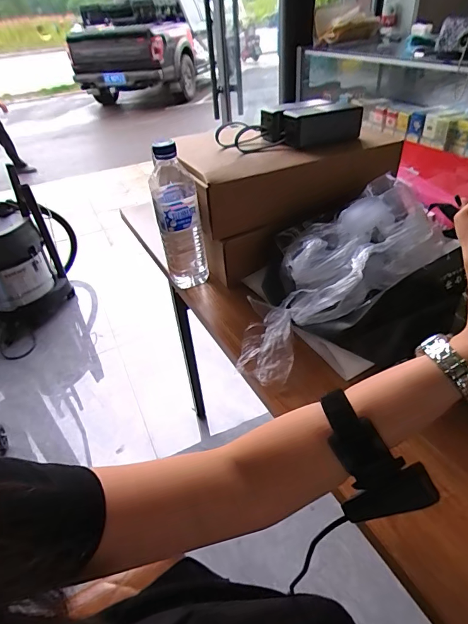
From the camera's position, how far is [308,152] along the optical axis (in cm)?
62.8

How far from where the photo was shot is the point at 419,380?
301 mm

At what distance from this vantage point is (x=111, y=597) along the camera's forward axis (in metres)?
0.559

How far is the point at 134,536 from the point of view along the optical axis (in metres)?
0.251

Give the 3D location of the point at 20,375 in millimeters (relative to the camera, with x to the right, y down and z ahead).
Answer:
(-858, 255, 1609)

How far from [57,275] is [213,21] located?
1.645 m

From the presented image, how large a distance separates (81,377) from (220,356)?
0.563 meters

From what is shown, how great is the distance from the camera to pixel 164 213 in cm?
57.6

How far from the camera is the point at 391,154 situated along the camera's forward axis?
65.5 centimetres

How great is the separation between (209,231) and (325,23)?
5.603ft

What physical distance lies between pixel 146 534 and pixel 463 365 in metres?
0.247

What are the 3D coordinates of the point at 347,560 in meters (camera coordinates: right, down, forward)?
(0.286, 0.629, 1.011)

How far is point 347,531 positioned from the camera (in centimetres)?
105.3

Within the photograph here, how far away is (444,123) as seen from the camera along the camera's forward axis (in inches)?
55.51

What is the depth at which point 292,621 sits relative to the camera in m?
0.533

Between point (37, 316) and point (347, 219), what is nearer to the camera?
point (347, 219)

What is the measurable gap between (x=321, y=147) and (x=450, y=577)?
1.865ft

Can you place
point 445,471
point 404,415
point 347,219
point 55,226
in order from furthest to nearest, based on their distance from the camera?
1. point 55,226
2. point 347,219
3. point 445,471
4. point 404,415

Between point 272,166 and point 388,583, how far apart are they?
98.9 centimetres

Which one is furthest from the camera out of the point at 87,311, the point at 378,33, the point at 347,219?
the point at 87,311

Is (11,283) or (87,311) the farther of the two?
(87,311)

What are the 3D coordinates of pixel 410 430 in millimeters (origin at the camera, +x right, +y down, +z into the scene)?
(138, 93, 313)

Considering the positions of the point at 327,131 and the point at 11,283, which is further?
the point at 11,283
